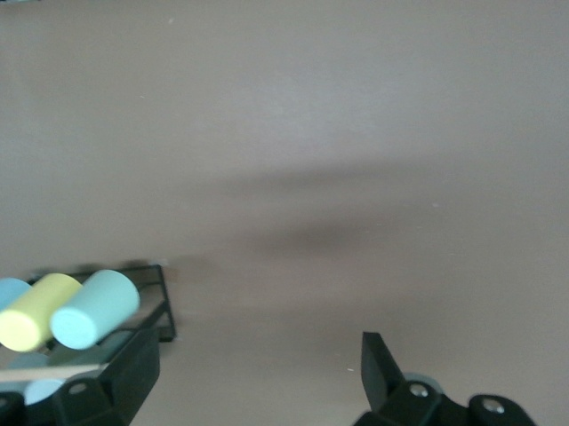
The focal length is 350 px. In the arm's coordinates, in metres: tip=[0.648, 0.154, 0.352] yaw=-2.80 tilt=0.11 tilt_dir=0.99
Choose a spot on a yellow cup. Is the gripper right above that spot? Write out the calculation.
Yellow cup: at (24, 321)
Going straight down, the gripper lands at: (298, 210)
Offset right in the picture ≈ -0.316 m
Offset up in the picture ≈ -0.105 m
Picture right, in the arm's axes = (cos(yaw), sin(yaw)) = (cos(-2.80), sin(-2.80)) = (-0.942, -0.335)
Picture up, in the arm's axes = (-sin(yaw), cos(yaw)) = (0.335, -0.942)
Move = offset right × picture right + offset up × picture up = -0.316 × (-0.942, -0.335) + (-0.105) × (0.335, -0.942) = (0.262, 0.205) m
Goal = tip + move = (0.648, 0.154) + (0.262, 0.205) = (0.910, 0.359) m
Length of the move = √(0.262² + 0.205²) = 0.333 m
Lined up (within 0.02 m)? 0.333 ≥ 0.02, so no
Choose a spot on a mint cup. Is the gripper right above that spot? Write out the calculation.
Mint cup: at (108, 299)
Going straight down, the gripper lands at: (298, 210)
Offset right in the picture ≈ -0.234 m
Offset up in the picture ≈ -0.092 m
Picture right, in the arm's axes = (cos(yaw), sin(yaw)) = (cos(-2.80), sin(-2.80)) = (-0.942, -0.335)
Picture up, in the arm's axes = (-sin(yaw), cos(yaw)) = (0.335, -0.942)
Move = offset right × picture right + offset up × picture up = -0.234 × (-0.942, -0.335) + (-0.092) × (0.335, -0.942) = (0.190, 0.165) m
Goal = tip + move = (0.648, 0.154) + (0.190, 0.165) = (0.838, 0.319) m
Length of the move = √(0.190² + 0.165²) = 0.252 m
Lined up (within 0.02 m)? 0.252 ≥ 0.02, so no
